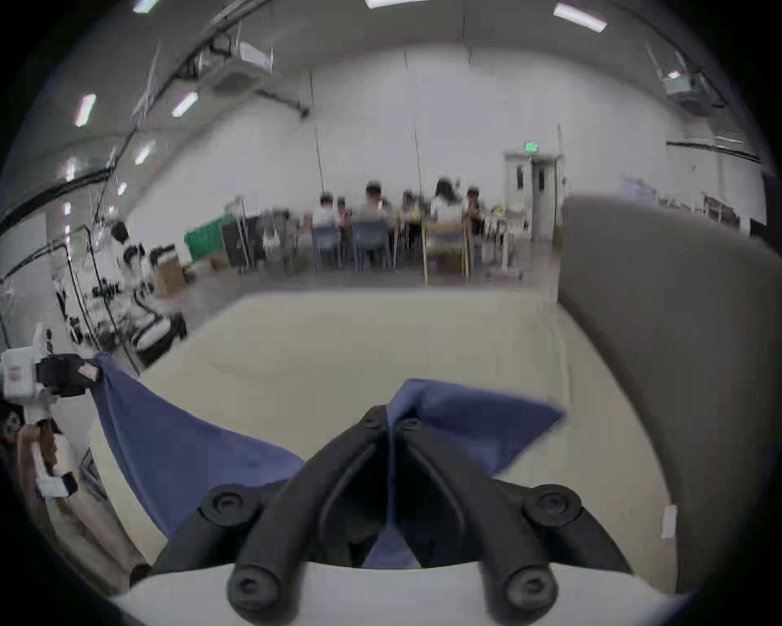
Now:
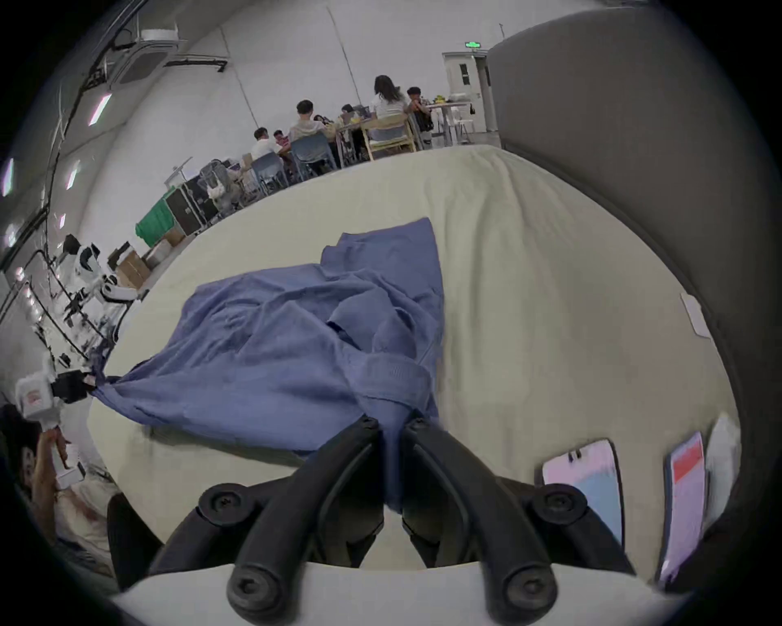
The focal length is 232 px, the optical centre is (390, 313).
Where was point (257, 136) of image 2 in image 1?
[322, 202]
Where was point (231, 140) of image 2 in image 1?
[294, 190]
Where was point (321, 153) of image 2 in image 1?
[379, 242]
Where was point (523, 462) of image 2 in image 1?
out of view
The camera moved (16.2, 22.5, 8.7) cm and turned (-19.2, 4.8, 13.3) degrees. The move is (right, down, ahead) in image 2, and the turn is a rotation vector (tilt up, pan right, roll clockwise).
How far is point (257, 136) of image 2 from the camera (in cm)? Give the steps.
Same point in image 1: (322, 202)
Lens distortion: too large to triangulate
Estimated depth ~ 234.3 cm
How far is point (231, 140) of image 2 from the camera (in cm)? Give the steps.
Same point in image 1: (294, 190)
Lens distortion: too large to triangulate
Estimated depth ~ 396.5 cm
